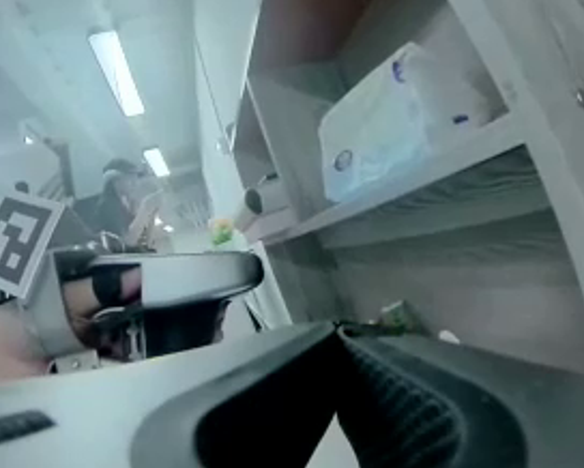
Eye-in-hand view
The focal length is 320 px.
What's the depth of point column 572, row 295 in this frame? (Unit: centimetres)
21 cm

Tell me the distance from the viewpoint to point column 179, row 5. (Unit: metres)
1.95 m

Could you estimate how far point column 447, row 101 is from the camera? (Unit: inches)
7 in

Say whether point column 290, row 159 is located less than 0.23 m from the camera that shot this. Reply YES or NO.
NO

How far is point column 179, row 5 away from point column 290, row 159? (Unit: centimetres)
235 cm

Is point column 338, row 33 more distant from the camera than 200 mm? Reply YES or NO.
YES

